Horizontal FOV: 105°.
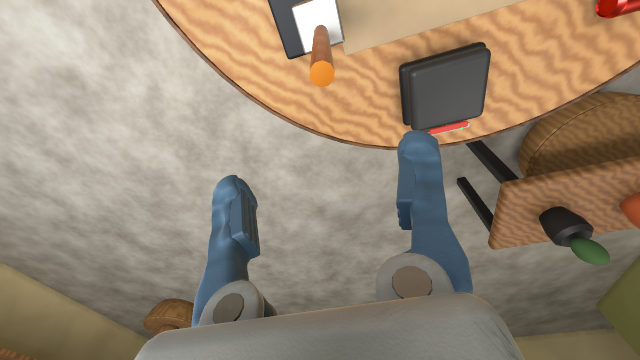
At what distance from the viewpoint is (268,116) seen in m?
1.532

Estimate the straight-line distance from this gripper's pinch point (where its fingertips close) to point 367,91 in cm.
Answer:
57.4

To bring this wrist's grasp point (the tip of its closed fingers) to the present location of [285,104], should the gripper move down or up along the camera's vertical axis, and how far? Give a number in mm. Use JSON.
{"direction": "up", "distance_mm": 196}

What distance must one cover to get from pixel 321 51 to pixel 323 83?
38mm

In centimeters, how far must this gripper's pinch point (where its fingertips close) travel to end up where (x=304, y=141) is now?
154.3

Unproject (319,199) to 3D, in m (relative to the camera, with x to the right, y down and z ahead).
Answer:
(-0.004, 0.155, 1.972)

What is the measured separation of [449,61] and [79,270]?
3692mm

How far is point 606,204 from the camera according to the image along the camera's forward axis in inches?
47.24

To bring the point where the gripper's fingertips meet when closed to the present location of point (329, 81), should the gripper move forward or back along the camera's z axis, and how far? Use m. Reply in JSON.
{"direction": "forward", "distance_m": 0.090}

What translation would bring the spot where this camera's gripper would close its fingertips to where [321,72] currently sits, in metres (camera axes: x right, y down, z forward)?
(0.001, -0.086, 0.086)

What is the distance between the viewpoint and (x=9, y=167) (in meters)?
1.773

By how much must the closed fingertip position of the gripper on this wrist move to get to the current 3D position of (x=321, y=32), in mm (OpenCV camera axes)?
(1, -180, 187)

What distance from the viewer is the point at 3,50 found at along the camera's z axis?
1300 millimetres

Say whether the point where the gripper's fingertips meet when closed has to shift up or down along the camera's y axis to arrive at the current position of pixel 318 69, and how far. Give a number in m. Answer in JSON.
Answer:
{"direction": "up", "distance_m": 0.088}

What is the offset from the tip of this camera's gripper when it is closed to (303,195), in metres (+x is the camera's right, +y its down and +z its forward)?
(-0.130, 0.126, 1.822)

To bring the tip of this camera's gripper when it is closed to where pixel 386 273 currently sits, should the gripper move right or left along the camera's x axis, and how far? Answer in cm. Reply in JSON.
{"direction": "right", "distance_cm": 1.7}

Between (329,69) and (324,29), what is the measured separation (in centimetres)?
17.4

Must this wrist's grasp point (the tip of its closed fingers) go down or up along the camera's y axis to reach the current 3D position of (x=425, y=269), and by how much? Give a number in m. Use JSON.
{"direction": "down", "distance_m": 0.027}

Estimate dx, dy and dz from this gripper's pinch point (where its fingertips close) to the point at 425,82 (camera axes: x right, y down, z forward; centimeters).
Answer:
(23.2, -21.1, 42.6)

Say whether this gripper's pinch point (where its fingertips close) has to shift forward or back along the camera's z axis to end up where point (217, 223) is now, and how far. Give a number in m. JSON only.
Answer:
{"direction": "back", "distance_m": 0.019}
